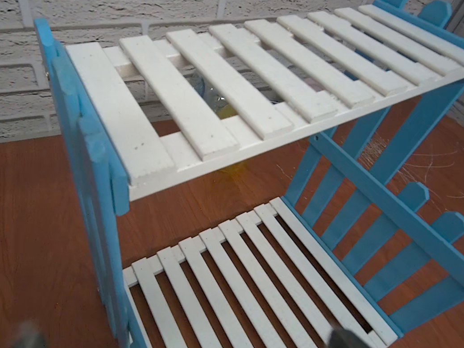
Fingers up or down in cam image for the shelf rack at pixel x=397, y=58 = up
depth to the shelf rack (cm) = 20
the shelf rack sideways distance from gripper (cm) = right by 14
